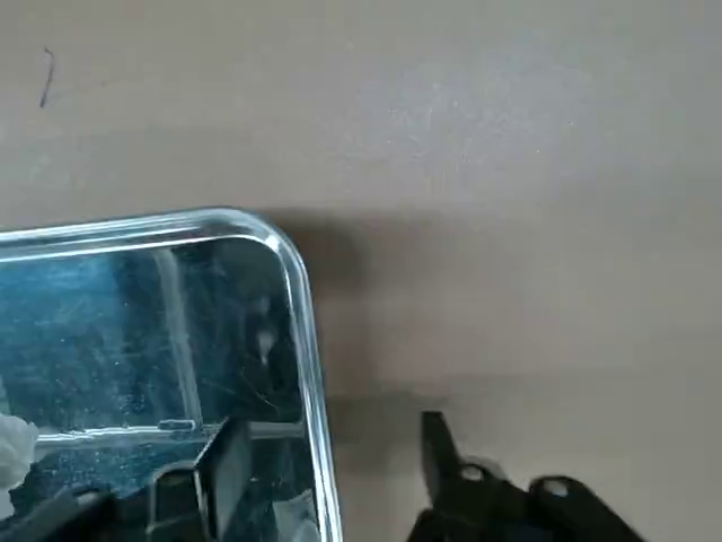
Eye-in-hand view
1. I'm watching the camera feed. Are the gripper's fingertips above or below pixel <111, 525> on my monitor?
above
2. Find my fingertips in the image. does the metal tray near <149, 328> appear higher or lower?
higher
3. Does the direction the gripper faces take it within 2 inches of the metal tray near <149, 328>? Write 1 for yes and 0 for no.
0
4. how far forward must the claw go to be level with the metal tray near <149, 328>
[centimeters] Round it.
1
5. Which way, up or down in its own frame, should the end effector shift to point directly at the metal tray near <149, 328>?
up
